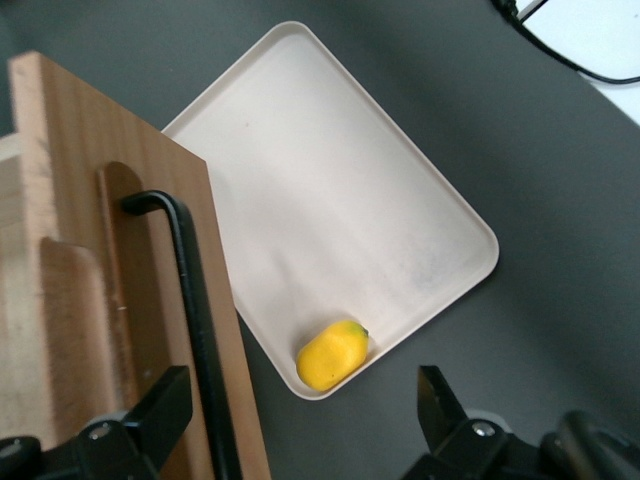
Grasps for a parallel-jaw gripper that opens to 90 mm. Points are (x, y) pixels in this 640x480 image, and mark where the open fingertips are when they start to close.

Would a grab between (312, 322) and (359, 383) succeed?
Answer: Yes

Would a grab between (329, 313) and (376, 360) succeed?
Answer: Yes

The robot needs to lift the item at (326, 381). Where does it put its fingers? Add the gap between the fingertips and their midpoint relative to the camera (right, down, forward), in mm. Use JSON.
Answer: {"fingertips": [[315, 324], [357, 378]], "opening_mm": 70, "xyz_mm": [12, 118, 408]}

